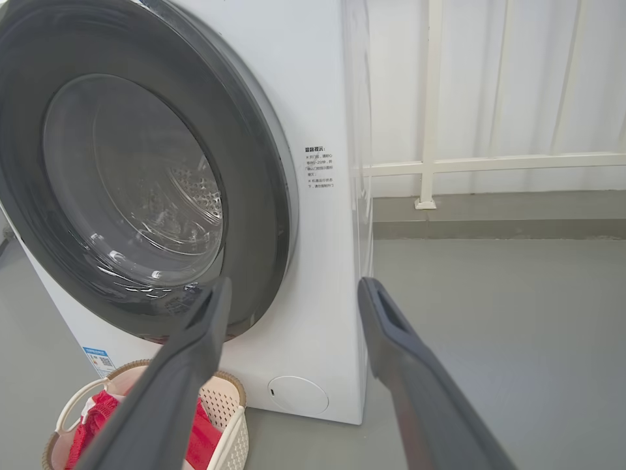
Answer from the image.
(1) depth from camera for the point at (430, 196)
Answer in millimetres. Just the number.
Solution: 1140
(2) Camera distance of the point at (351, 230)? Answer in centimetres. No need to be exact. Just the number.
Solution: 37
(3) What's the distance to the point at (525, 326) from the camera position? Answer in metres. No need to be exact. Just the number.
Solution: 0.73
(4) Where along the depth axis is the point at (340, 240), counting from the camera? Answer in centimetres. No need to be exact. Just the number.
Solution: 38
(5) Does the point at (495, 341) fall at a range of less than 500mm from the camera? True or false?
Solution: False
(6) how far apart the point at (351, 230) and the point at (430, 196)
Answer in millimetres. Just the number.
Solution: 857
